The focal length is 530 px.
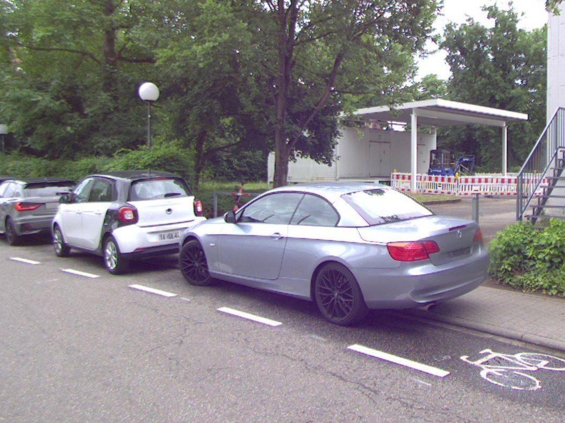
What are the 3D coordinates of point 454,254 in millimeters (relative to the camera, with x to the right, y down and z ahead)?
(1777, 429, 5281)

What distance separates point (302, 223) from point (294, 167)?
93.4 ft

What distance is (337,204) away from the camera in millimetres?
5534

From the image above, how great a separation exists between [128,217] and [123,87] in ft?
46.0

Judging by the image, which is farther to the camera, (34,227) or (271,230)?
(34,227)

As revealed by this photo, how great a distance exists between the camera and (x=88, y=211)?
8.91 m

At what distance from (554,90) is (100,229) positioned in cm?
1089

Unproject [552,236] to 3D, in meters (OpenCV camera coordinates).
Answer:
(3.58, 0.32, 6.64)

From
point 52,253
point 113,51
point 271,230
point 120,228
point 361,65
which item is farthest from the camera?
point 113,51

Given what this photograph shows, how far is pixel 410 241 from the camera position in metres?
4.95

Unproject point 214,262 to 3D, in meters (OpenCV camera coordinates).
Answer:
(-0.85, 0.62, 6.94)

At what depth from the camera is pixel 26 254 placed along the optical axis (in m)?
10.2

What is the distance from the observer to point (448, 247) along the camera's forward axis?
5.24 meters

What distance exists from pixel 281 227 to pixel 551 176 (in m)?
9.56

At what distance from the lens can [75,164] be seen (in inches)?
685

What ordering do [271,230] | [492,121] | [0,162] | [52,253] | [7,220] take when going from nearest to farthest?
[271,230], [52,253], [7,220], [0,162], [492,121]

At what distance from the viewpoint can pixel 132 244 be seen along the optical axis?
27.2 ft

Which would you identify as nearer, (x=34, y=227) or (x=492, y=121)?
(x=34, y=227)

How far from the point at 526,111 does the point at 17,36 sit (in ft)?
110

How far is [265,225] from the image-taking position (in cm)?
621

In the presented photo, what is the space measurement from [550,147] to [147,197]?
8.57 metres

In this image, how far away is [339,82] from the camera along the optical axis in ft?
53.5

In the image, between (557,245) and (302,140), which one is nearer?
(557,245)
